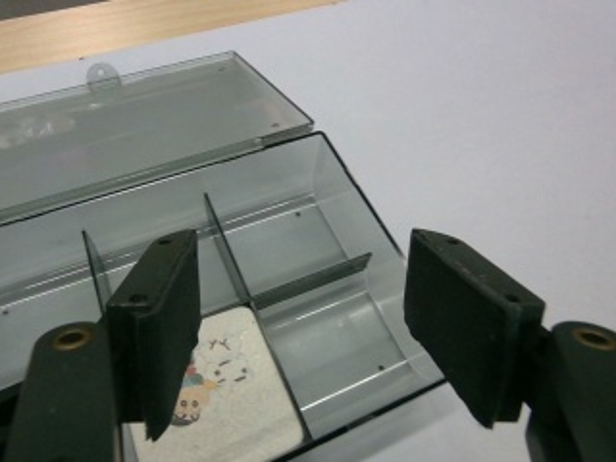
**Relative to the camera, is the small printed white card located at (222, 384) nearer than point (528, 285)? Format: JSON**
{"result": true}

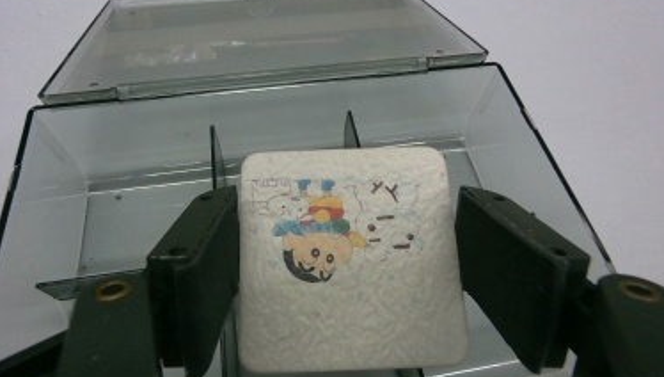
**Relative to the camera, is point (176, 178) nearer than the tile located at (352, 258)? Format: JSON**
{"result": false}

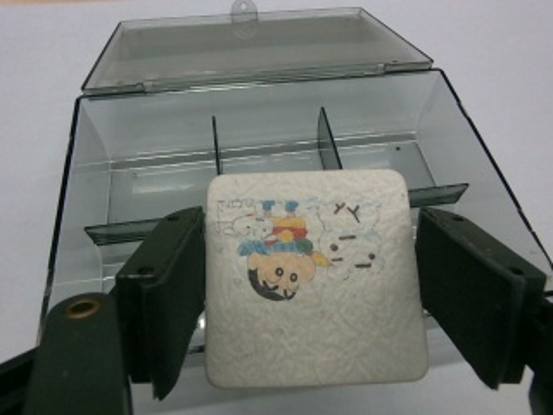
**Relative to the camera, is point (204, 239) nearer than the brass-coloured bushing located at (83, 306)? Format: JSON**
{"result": false}

